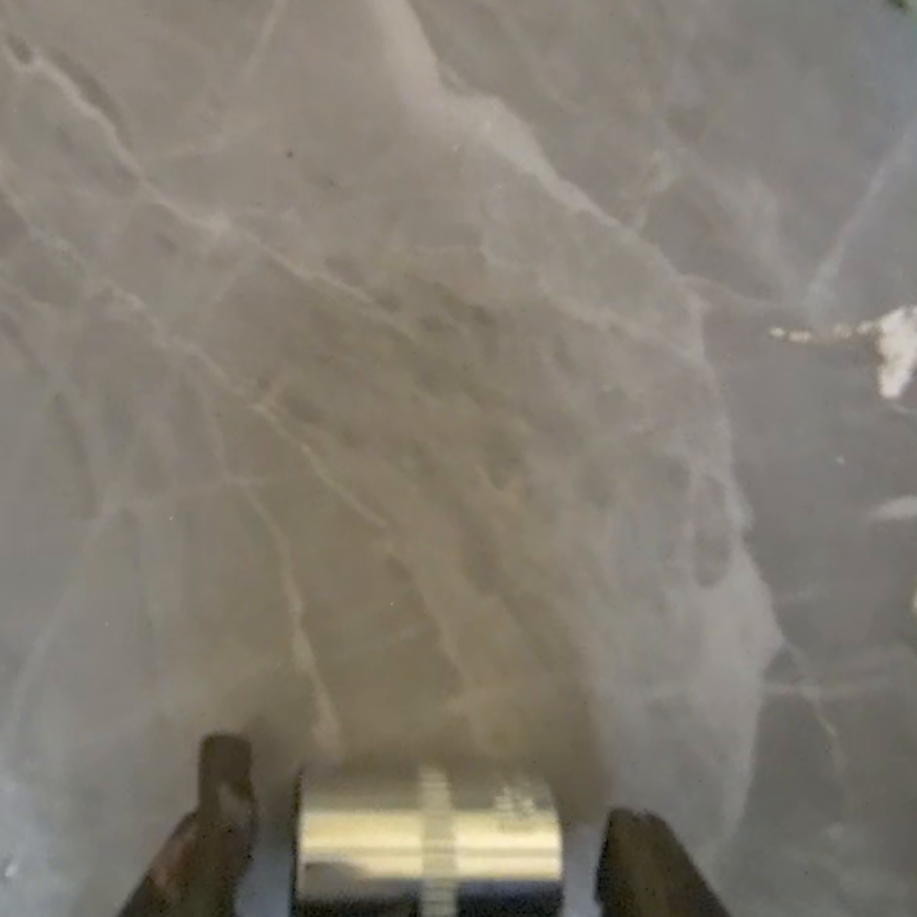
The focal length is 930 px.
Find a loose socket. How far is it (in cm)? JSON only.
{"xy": [428, 867], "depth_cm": 9.0}
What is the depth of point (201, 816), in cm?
9.2
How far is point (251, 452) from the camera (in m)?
0.10
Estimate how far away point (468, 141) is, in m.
0.10
